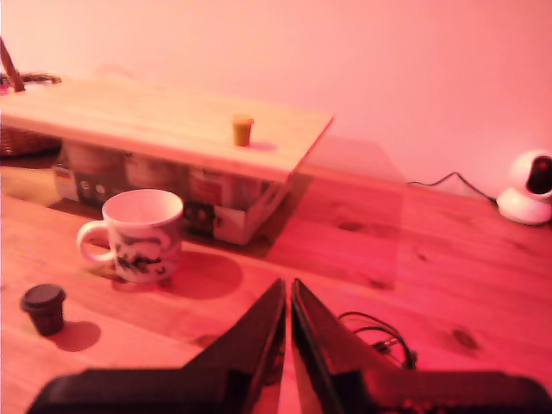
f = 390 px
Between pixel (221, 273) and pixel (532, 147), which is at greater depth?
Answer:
pixel (532, 147)
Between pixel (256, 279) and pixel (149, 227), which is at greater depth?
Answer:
pixel (256, 279)
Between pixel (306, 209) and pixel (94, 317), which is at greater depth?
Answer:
pixel (306, 209)
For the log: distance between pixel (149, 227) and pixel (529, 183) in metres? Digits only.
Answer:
0.601
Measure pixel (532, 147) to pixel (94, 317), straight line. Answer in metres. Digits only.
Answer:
0.718
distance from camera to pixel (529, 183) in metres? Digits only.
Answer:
0.653
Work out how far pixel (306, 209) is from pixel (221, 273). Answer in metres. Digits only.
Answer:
0.221
